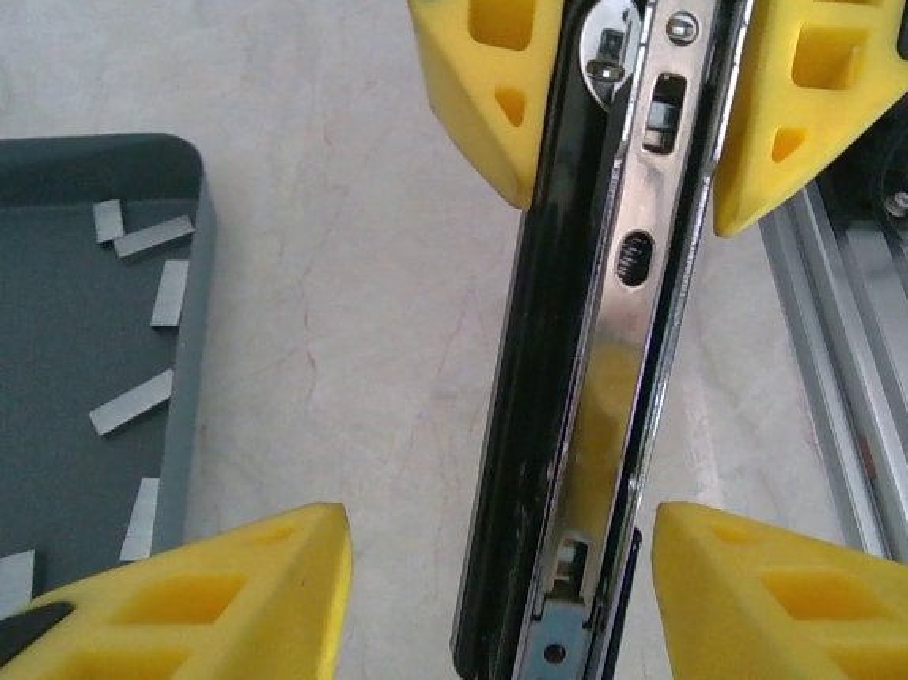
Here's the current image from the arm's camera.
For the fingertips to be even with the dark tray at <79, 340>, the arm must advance 7 in.
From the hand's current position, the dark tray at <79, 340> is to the left.
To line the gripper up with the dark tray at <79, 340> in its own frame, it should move 8 in left and 3 in down.
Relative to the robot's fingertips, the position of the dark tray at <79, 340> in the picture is higher.
